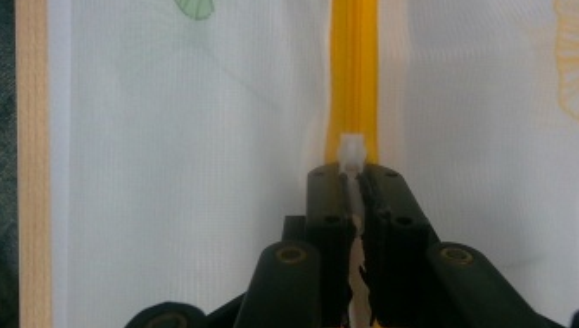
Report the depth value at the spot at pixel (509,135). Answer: 5.2 inches.
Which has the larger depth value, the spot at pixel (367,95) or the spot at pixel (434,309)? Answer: The spot at pixel (367,95).
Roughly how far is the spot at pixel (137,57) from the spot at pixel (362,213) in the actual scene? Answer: 3.5 inches.
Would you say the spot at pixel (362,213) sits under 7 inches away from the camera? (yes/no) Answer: Yes.
